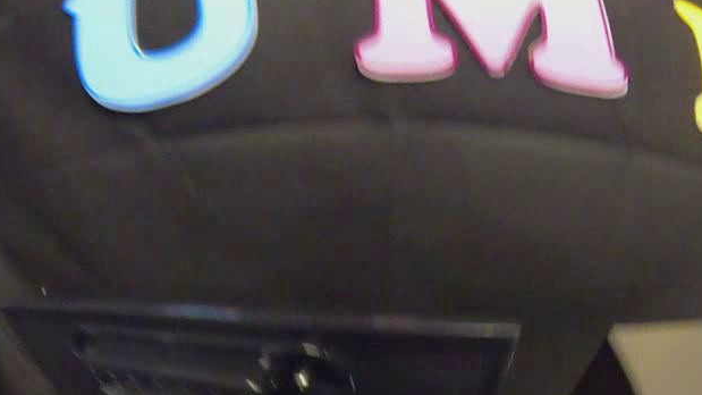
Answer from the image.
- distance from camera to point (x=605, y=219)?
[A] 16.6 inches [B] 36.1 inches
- A
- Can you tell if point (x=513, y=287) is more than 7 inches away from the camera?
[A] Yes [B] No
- A
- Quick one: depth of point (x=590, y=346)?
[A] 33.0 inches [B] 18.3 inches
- B
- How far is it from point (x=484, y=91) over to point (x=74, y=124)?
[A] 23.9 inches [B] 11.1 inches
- A
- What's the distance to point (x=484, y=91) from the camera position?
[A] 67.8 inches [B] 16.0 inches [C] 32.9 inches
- B
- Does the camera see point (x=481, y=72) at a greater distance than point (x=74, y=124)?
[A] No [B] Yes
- A
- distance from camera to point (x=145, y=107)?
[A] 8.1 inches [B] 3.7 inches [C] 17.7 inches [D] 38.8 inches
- C
